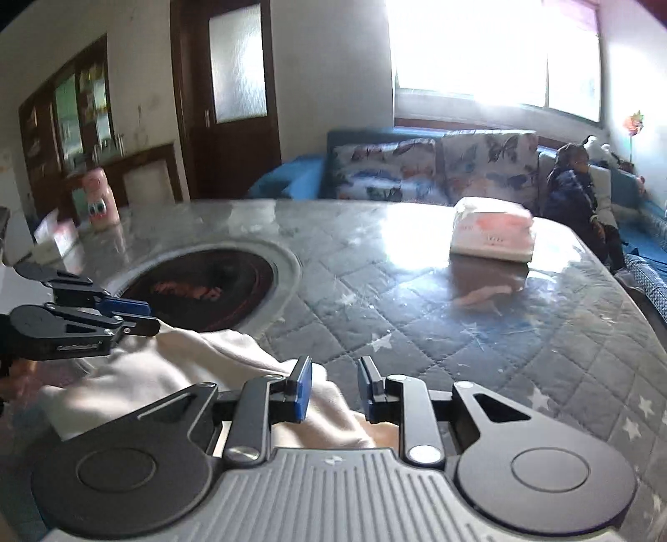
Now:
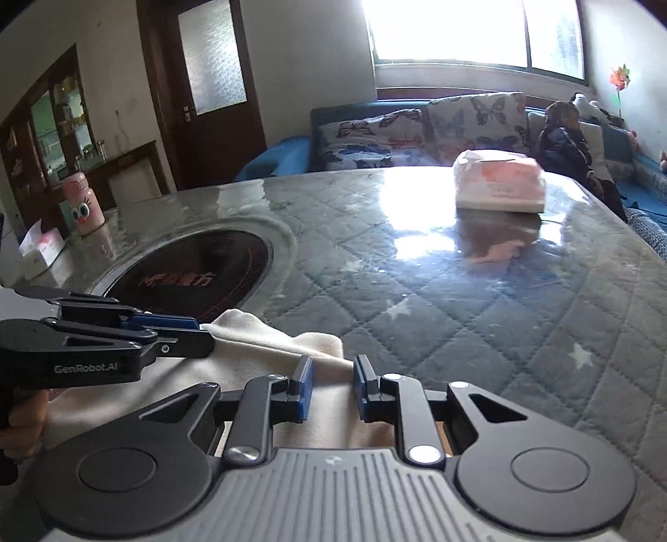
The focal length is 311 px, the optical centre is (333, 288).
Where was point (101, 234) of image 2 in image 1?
[114, 233]
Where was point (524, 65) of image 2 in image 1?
[541, 104]
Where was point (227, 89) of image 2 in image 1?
[249, 99]
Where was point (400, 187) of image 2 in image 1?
[401, 225]
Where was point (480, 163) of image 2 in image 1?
[475, 213]
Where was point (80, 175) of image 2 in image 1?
[100, 172]
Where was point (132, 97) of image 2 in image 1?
[156, 95]
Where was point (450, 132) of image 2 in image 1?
[461, 166]
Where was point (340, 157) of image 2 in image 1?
[352, 181]
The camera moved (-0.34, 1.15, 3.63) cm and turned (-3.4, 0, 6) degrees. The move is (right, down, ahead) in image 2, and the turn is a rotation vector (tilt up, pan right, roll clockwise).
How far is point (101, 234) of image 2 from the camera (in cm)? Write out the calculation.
Same point in image 1: (114, 233)
Lens distortion: too large to triangulate
Estimated depth ≈ 54.7 cm
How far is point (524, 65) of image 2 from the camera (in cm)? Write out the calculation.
Same point in image 1: (541, 104)
Lens distortion: too large to triangulate
Estimated depth ≈ 179.5 cm
